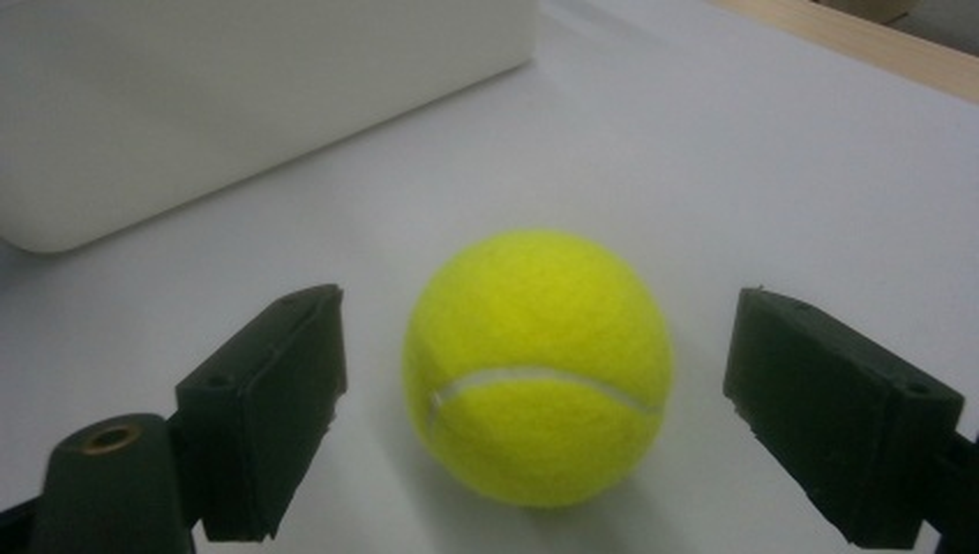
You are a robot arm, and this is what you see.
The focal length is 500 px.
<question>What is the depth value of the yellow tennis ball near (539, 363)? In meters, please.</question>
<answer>I'd estimate 0.10 meters.</answer>
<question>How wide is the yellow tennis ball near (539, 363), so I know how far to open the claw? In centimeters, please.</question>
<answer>It's about 6 centimeters across.</answer>
